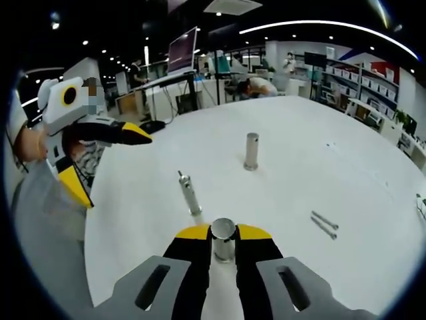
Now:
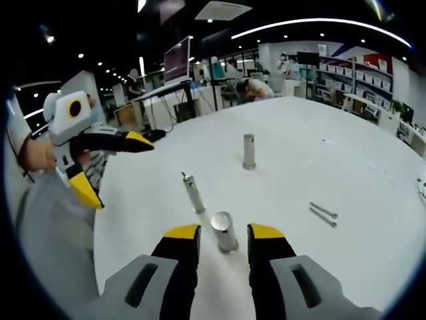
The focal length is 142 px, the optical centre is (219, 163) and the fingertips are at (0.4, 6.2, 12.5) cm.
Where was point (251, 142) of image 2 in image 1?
[255, 142]
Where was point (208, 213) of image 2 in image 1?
[204, 216]
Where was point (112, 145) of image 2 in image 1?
[108, 135]
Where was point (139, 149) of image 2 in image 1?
[135, 141]
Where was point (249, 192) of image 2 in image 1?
[249, 195]
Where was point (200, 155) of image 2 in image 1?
[199, 150]
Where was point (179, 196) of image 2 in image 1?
[174, 194]
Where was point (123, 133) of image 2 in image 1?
[120, 124]
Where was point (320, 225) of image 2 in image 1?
[321, 236]
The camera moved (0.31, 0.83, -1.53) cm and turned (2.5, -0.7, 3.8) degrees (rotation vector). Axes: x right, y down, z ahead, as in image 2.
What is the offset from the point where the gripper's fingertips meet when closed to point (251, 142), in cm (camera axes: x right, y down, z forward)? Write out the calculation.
In image 1: (255, 142)
Lens distortion: small
Without the rotation = (255, 142) rotated by (-2.5, 0.7, -3.8) degrees = (255, 146)
Shift in x = 255 − 251 = 4 px, too small to triangulate
Depth by eye ≈ 23.5 cm
Right of the camera = (x − centre x) × depth ÷ focal length = (251 − 219) × 23.5 ÷ 142 = 5.3 cm
Down from the camera = (y − centre y) × depth ÷ focal length = (142 − 163) × 23.5 ÷ 142 = -3.5 cm
From the fingertips = (right, down, depth) − fingertips = (5.3, -3.5, 23.5) − (0.4, 6.2, 12.5) = (4.9, -9.7, 11.0) cm
Would closing now pinch that exact spot? no
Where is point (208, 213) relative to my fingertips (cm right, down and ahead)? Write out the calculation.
In image 1: (204, 216)
Lens distortion: small
Without the rotation = (204, 216) rotated by (-2.5, 0.7, -3.8) degrees = (209, 224)
Shift in y = 224 − 213 = 11 px
Pixels from centre = 224 − 163 = 61 px
Depth = (focal length × move down − pixels from centre × move ahead) ÷ shift = (142 × 0.83 − 61 × (-1.53)) ÷ 11 = (117.86 − (-93.33)) ÷ 11 = 211.19 ÷ 11 = 19.2 cm
Right of the camera ≈ -1.6 cm
Down from the camera ≈ 7.2 cm
From the fingertips = (right, down, depth) − fingertips = (-1.6, 7.2, 19.2) − (0.4, 6.2, 12.5) = (-2.0, 1.0, 6.7) cm
Would closing now pinch that exact spot? no
